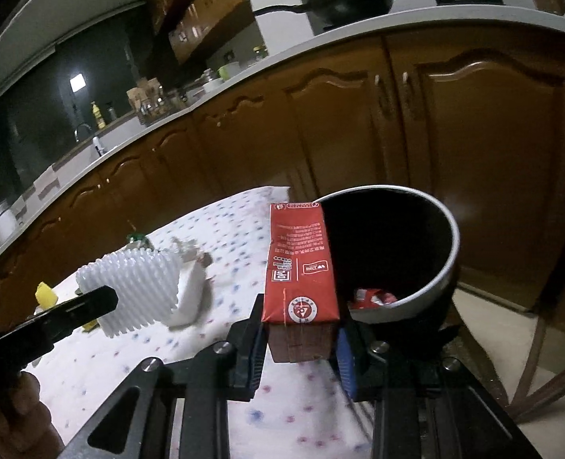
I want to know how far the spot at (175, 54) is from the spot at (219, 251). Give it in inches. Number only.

90.1

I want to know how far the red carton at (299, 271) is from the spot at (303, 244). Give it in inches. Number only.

0.7

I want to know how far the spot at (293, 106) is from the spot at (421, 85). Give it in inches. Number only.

17.1

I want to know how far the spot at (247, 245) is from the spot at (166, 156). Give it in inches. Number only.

53.8

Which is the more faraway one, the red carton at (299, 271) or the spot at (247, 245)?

spot at (247, 245)

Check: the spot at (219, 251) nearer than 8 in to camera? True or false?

false

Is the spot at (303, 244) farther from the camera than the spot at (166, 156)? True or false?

false

